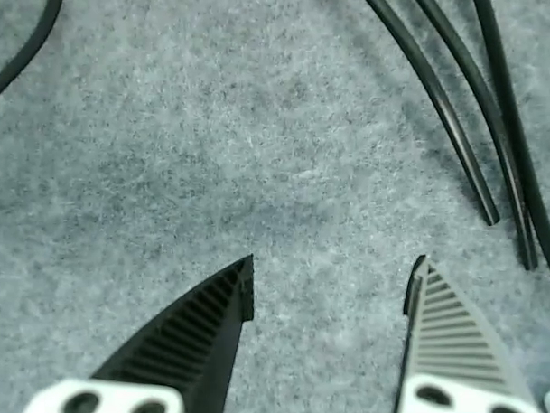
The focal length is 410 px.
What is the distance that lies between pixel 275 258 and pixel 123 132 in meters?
0.08

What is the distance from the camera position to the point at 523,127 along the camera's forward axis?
15.6 centimetres

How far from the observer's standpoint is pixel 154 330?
3.69 inches

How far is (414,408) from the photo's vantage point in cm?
6.9

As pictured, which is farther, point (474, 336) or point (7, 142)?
point (7, 142)

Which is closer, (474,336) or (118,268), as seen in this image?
(474,336)

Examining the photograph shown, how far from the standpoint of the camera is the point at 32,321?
170mm

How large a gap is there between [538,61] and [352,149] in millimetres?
77

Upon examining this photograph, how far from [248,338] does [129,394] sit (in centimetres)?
9.5

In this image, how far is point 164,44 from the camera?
0.530 ft

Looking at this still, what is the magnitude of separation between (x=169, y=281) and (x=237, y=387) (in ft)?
0.17

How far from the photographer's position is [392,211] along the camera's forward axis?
0.16 m

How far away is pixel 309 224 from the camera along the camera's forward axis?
16.2 centimetres

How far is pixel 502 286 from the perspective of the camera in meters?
0.16

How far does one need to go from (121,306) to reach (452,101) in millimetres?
154

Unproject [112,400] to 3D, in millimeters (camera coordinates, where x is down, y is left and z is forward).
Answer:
(34, 29, 72)

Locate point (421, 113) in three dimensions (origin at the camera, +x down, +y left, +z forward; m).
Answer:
(-0.036, -0.056, 0.158)

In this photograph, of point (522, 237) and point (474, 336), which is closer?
point (474, 336)

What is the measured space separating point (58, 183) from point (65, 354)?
7.1cm

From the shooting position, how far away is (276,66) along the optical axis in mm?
160

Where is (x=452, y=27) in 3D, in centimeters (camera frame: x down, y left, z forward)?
(-6.6, -6.5, 15.1)
